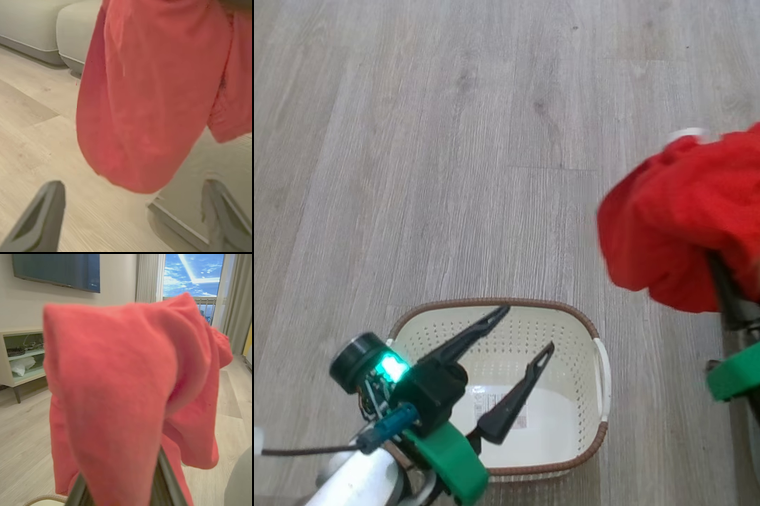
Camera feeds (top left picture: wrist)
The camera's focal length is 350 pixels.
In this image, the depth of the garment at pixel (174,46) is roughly 0.19 meters.
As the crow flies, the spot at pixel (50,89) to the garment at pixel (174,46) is 1.61 meters.
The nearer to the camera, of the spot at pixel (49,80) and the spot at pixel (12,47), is the spot at pixel (49,80).
